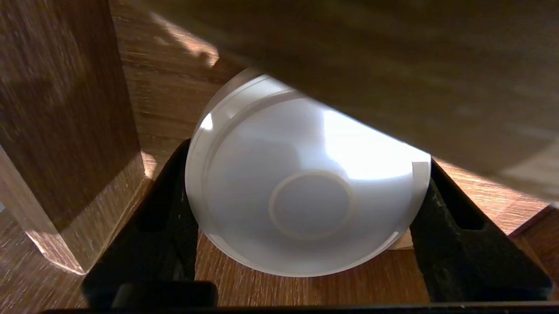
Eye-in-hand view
Q1. Can you measure the point at 211,84 to the point at 79,80 (inches)? A rough figure will do.
A1. 2

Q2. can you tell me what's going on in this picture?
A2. a gripper with black fingers is around a glossy white dish, with brown wooden surfaces around it and a blurry brown shape across the top.

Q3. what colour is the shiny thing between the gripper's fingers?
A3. white

Q4. dist the point at 77,150 to the point at 179,55 (inches)? A rough figure will do.
A4. 2

Q5. What's the spatial distance between the point at 93,233 and the point at 32,271 (inches)? A rough figure will do.
A5. 1

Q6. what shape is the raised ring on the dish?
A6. round, like a circle

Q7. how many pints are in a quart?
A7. 2 pints

Q8. Of the spot at 66,130 and the point at 211,84, is the latter farther from the camera? True or false?
A8. true

